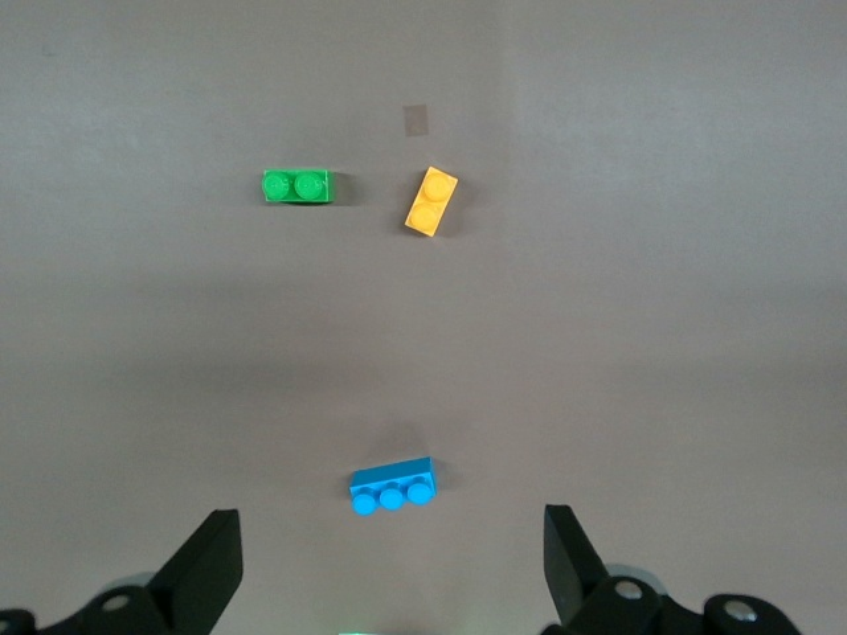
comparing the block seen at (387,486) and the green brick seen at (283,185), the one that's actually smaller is the green brick.
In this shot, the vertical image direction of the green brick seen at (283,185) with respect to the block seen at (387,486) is up.
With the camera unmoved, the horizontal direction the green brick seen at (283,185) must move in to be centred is right.
